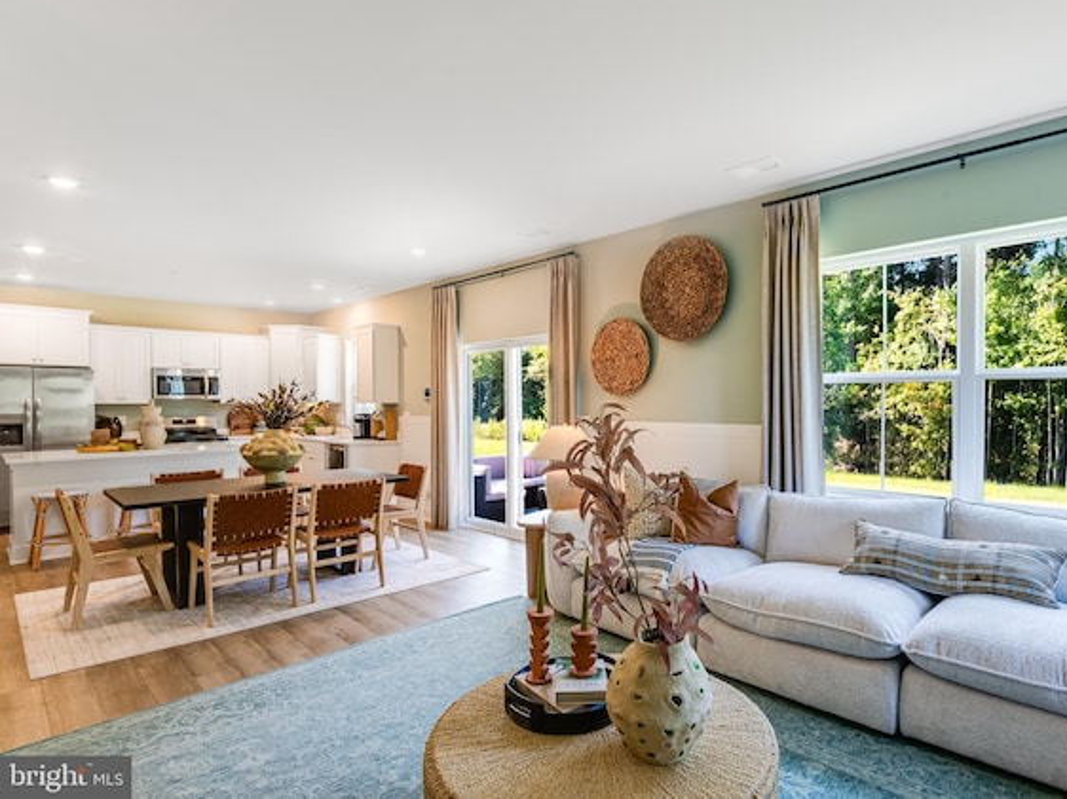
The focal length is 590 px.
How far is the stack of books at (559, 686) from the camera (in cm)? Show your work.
Opposite edges: (520, 687), (614, 667)
Real size ≈ 29.5 cm
Size in pixels = √((614 − 520)² + (687 − 667)²) = 96 px
Distance = focal length × real size ÷ size in pixels = 590 × 29.5 ÷ 96 = 181.3 cm
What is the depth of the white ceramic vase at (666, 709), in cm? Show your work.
Opposite edges: (655, 643), (655, 765)
Real size ≈ 31.7 cm
Size in pixels = 765 − 643 = 122 px
Distance = focal length × real size ÷ size in pixels = 590 × 31.7 ÷ 122 = 153.3 cm
